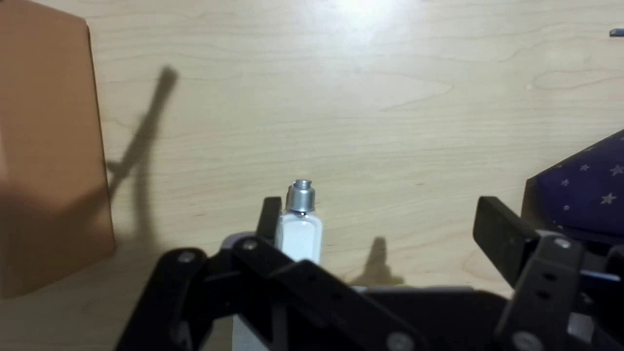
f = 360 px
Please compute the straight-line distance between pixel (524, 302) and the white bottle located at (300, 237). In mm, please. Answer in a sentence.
Pixel (524, 302) and the white bottle located at (300, 237) are 172 mm apart.

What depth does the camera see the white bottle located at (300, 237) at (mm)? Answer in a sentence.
The white bottle located at (300, 237) appears at a camera distance of 243 mm.

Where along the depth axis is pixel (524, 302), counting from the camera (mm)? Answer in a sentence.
By my estimate, pixel (524, 302) is 82 mm from the camera.

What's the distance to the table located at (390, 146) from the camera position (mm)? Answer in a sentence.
The camera sees the table located at (390, 146) at a depth of 262 mm.

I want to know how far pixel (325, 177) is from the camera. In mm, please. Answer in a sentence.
Measured from the camera, pixel (325, 177) is 261 mm away.

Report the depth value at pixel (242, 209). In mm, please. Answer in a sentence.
The distance from the camera to pixel (242, 209) is 260 mm.

